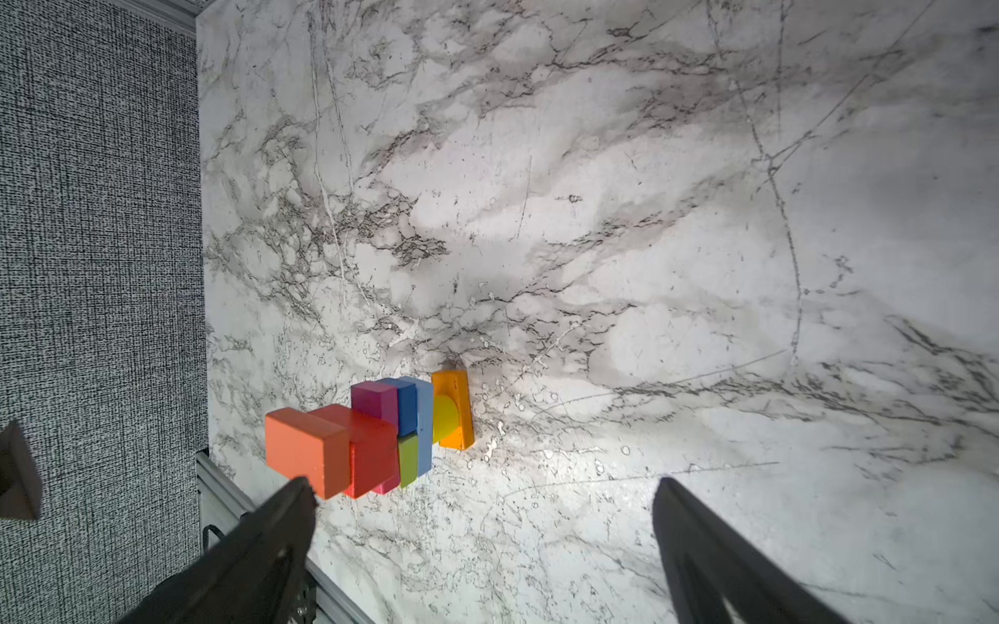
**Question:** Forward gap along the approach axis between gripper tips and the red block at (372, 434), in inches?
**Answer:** Roughly 3 inches

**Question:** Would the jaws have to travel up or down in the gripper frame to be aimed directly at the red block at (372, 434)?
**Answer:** Down

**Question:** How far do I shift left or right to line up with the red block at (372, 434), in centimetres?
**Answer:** 6 centimetres left

